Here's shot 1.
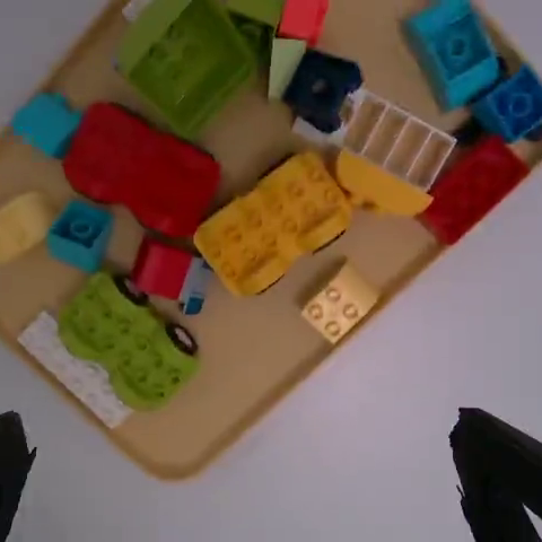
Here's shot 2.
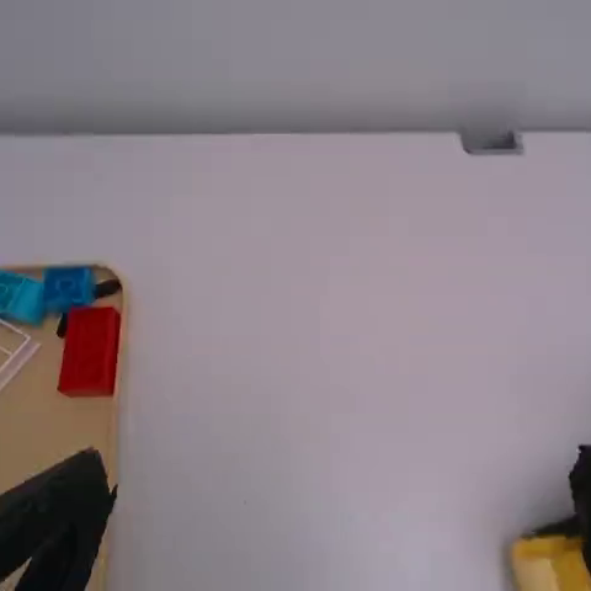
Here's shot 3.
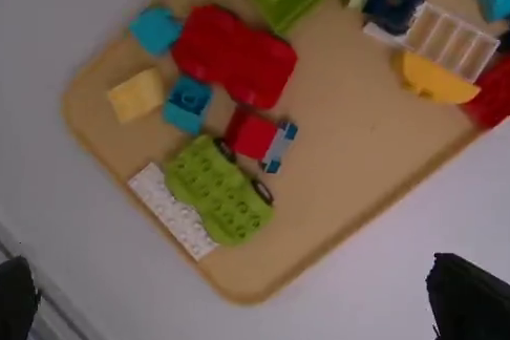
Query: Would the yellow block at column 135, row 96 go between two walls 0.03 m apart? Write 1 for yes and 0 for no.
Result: 0
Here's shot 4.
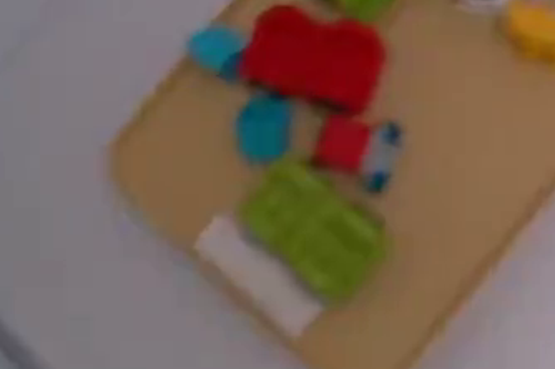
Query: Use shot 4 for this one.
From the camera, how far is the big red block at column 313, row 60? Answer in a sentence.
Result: Its depth is about 0.433 m.
